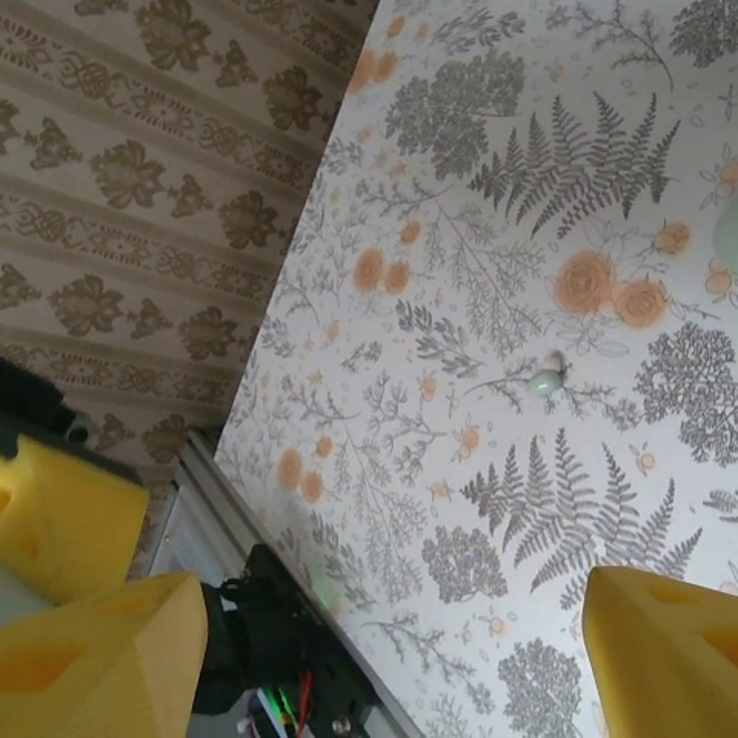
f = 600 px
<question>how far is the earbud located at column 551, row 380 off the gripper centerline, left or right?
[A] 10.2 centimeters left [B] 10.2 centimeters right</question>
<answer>[B] 10.2 centimeters right</answer>
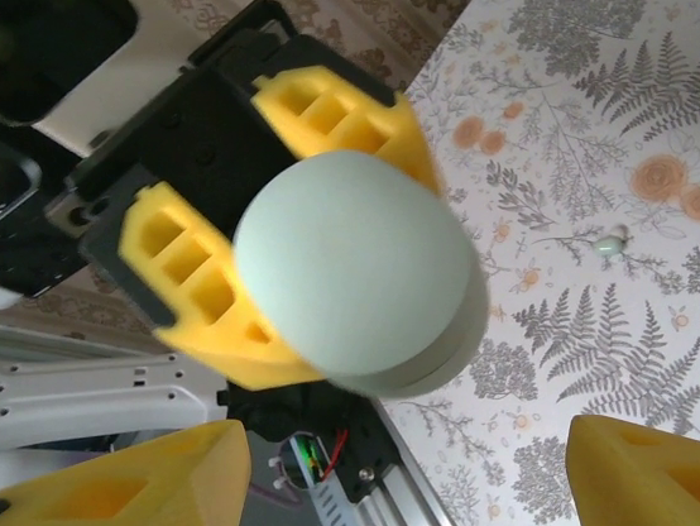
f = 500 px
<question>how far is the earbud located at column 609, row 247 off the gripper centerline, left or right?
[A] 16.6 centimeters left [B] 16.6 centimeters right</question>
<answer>[B] 16.6 centimeters right</answer>
